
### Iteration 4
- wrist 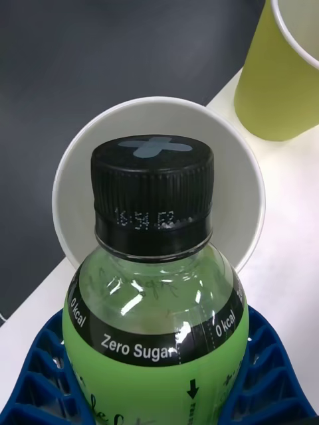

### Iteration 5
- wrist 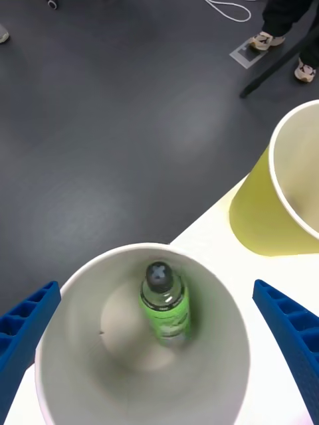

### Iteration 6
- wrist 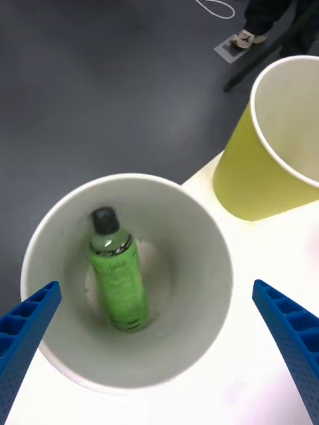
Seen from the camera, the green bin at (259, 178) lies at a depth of 0.4 metres.
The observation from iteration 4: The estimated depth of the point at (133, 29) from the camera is 1.4 metres.
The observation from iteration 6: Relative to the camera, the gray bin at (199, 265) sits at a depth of 0.3 metres.
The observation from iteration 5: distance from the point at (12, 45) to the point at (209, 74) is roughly 1.2 metres
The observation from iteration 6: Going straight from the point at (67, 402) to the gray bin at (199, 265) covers 0.3 metres.
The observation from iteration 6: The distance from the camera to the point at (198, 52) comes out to 1.7 metres.
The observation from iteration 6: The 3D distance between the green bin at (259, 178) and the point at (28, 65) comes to 1.7 metres.
